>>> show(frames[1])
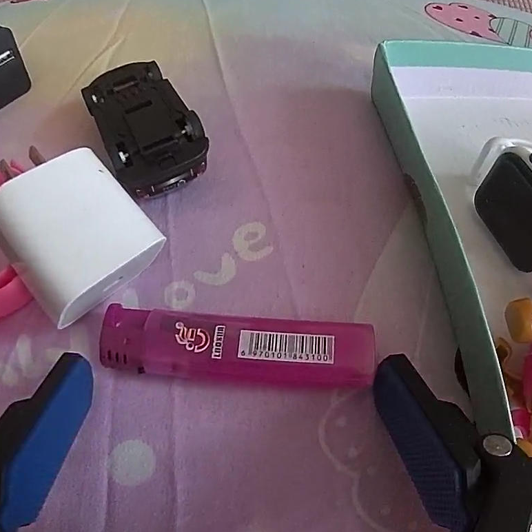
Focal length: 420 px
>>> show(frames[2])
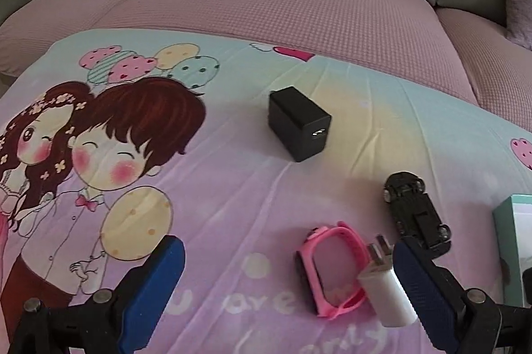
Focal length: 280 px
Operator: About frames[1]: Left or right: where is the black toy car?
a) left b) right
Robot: a)
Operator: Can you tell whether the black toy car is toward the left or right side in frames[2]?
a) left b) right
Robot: b)
